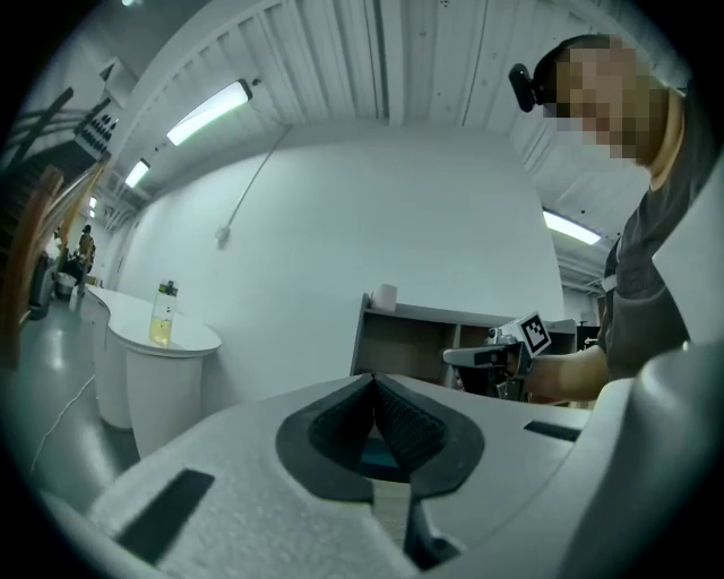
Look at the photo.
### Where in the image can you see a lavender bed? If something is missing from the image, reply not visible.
not visible

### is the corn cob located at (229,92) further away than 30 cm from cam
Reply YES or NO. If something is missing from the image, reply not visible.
not visible

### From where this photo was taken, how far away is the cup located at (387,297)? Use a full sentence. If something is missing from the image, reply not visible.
The cup located at (387,297) lies at roughly 56.3 cm from the camera.

